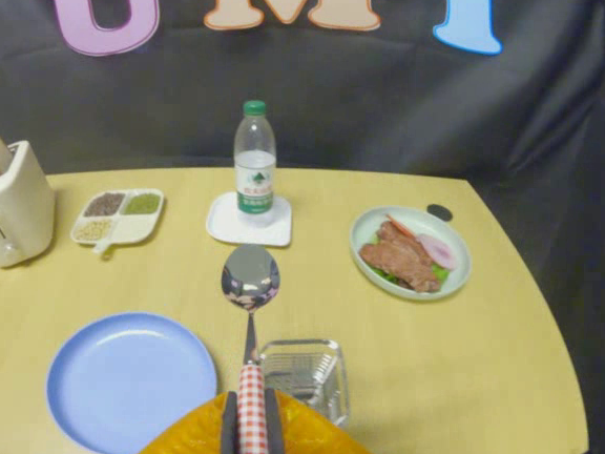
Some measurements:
the spot at (537, 186) ↔ the divided snack dish at (119, 218) distance ... 37.6 inches
nearest pick (the spoon at (250, 300), the tabletop at (480, 363)) ... The spoon
distance from the tabletop at (480, 363) to the blue plate at (128, 380) ... 17.1 inches
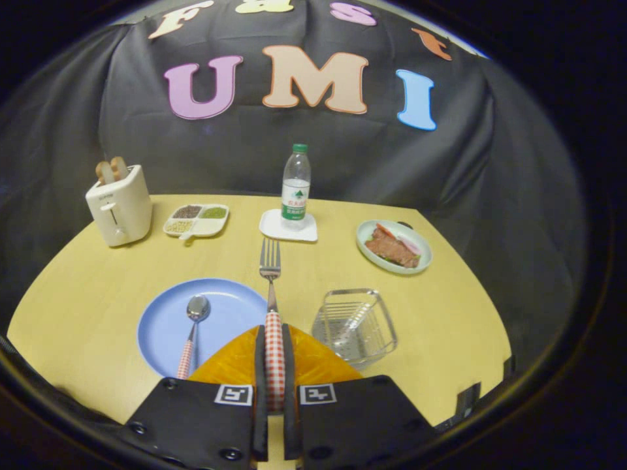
the blue plate at (167, 339) ↔ the spot at (304, 367) distance ... 9.9 inches
nearest pick (the blue plate at (167, 339), the spot at (323, 354)) ... The spot at (323, 354)
distance from the spot at (381, 134) to the spoon at (194, 326) ... 31.0 inches
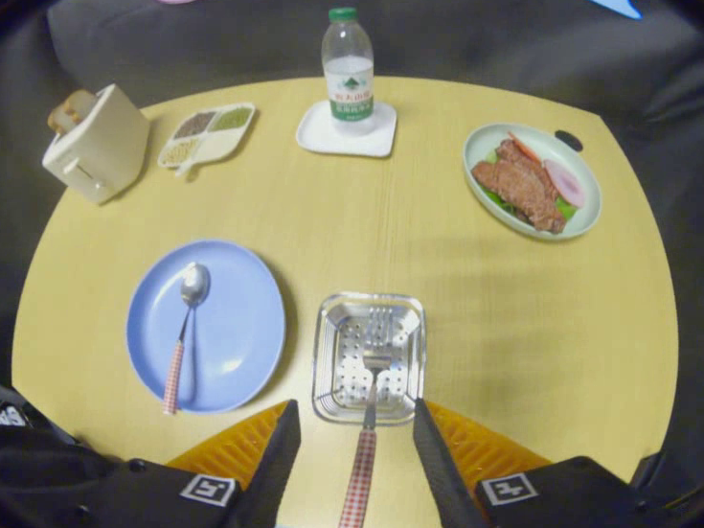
the white coaster at (322, 137) ↔ the spoon at (182, 337) distance ... 13.7 inches
nearest pick (the spoon at (182, 337), the white coaster at (322, 137)) ... The spoon
distance from the blue plate at (238, 318) to the divided seasoning dish at (205, 135) ... 13.8 inches
